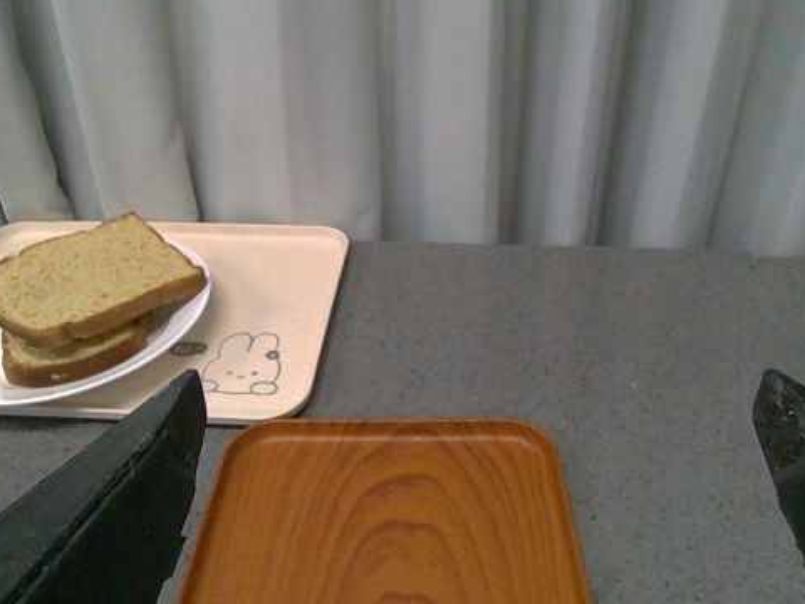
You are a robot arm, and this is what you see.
> How much should the hand move in the plane at right angles to the fingers to point right at the orange wood-grain tray at pixel (364,525)?
In the wrist camera view, aligning the jaws with the orange wood-grain tray at pixel (364,525) takes a move of 3.6 cm to the left and 27.8 cm down.
> What's the along-axis gap between the gripper tips and the orange wood-grain tray at pixel (364,525)?
The orange wood-grain tray at pixel (364,525) lies ahead of the gripper tips, along the gripper axis, by 18.0 cm.
